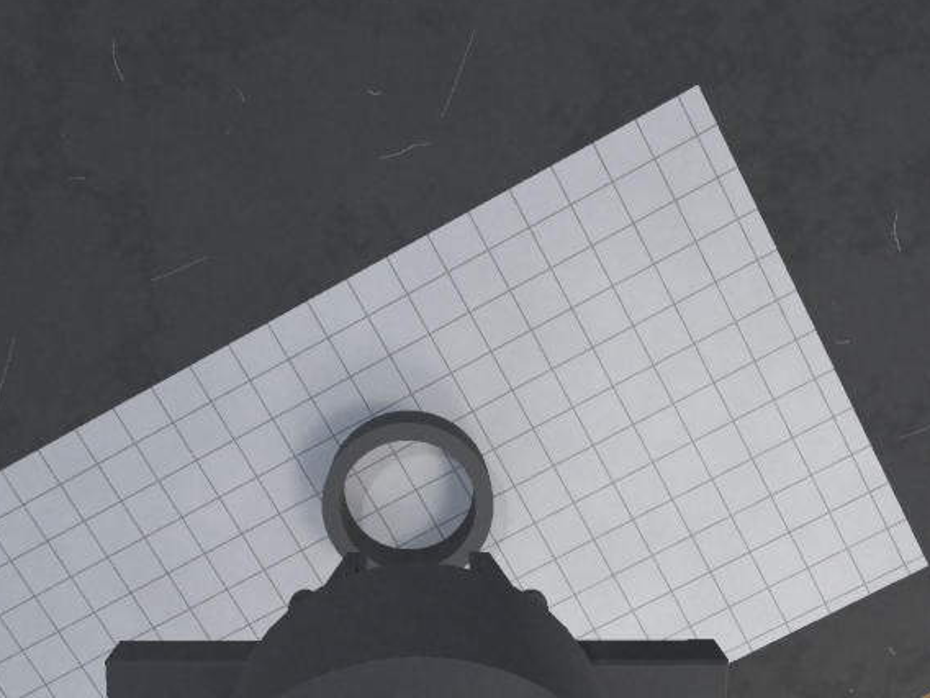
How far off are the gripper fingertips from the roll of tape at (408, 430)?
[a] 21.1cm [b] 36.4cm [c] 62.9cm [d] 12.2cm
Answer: a
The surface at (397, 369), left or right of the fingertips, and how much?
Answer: 1.3cm left
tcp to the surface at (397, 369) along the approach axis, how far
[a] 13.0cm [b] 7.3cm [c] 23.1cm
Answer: c
